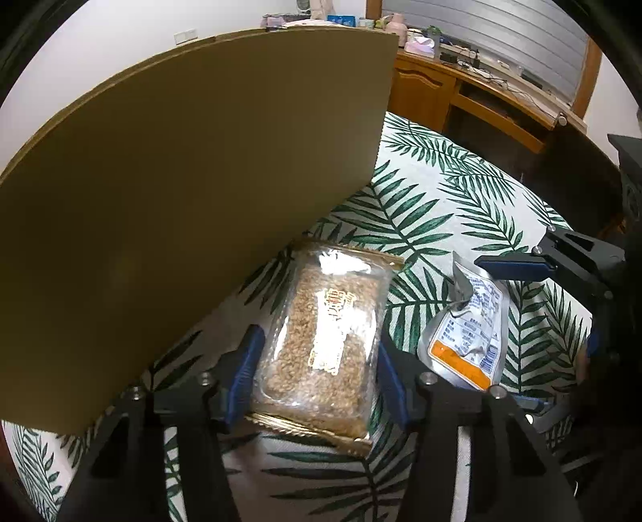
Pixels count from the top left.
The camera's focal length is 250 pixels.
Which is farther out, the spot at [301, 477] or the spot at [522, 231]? the spot at [522, 231]
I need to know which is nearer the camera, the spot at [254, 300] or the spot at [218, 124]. the spot at [218, 124]
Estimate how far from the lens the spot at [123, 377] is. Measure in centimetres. 9.5 cm
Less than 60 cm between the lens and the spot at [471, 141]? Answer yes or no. no
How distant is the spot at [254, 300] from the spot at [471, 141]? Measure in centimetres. 163.2 cm
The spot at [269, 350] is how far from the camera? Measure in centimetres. 10.6 cm
